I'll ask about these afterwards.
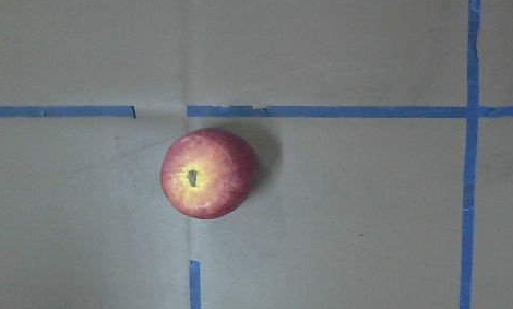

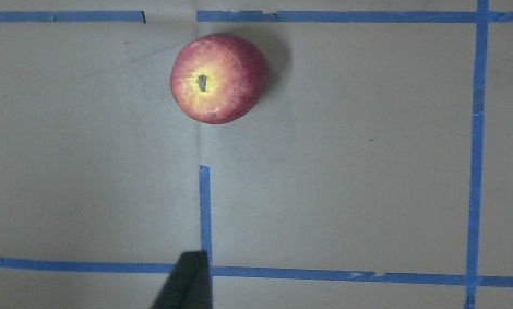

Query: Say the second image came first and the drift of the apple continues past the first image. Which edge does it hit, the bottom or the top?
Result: the bottom
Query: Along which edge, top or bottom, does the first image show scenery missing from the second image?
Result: top
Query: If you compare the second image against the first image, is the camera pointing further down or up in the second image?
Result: down
